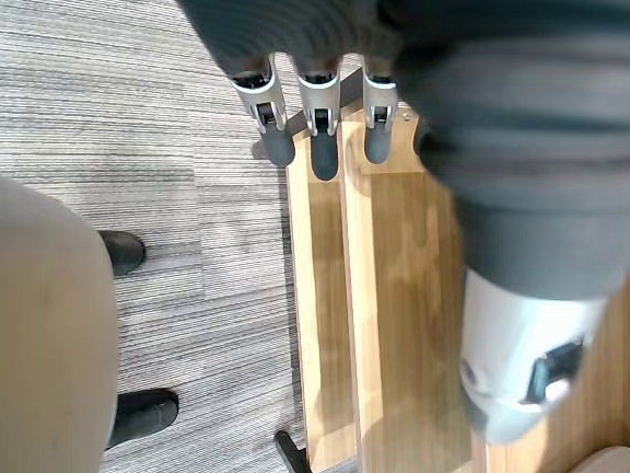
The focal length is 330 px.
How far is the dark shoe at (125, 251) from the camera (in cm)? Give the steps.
Real span ≈ 5.4 cm
Edge pixels: (118, 231), (132, 269)
Span in pixels = √((132 − 118)² + (269 − 231)²) = 40 px
Depth = focal length × real span ÷ span in pixels = 330 × 5.4 ÷ 40 = 44.6 cm
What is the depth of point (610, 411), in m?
0.267
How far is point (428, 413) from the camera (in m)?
0.368
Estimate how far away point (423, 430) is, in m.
0.366
